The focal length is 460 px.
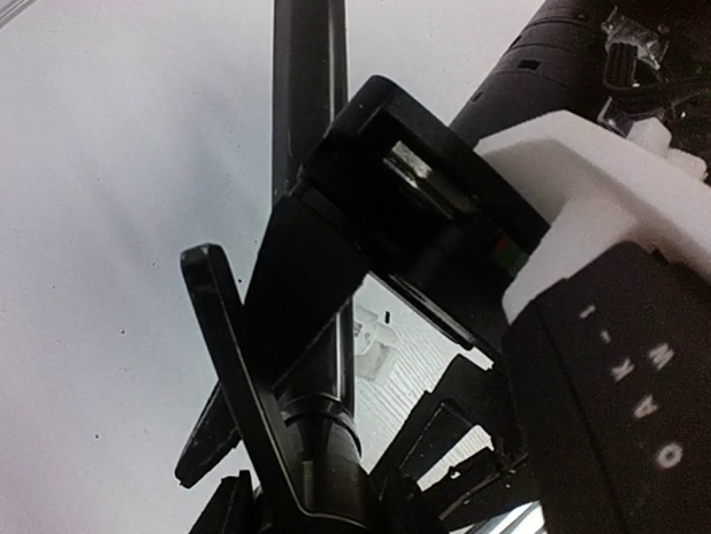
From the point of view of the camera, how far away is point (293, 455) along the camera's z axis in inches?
3.12

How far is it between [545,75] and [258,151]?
12.42 inches

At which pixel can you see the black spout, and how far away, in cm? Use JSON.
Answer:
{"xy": [308, 96], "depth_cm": 15.9}

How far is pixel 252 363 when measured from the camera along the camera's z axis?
0.071 metres

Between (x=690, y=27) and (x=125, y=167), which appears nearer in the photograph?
(x=690, y=27)

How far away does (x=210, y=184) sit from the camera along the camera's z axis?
1.201ft

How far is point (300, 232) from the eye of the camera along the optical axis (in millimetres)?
88

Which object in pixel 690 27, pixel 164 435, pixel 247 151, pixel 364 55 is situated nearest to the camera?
pixel 690 27

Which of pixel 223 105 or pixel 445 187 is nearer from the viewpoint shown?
pixel 445 187

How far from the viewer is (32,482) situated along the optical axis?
0.310 meters

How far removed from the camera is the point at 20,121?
34.5 cm

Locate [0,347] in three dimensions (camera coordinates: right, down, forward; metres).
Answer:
(-0.317, 0.075, 0.321)

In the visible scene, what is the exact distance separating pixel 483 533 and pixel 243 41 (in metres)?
0.504

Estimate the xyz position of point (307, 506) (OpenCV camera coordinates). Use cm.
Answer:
(-0.8, 4.3, 7.5)

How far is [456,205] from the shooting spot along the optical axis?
81 mm

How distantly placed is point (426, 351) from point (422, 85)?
0.794 ft

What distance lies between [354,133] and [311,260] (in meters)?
0.026

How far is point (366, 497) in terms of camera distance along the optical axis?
86 millimetres
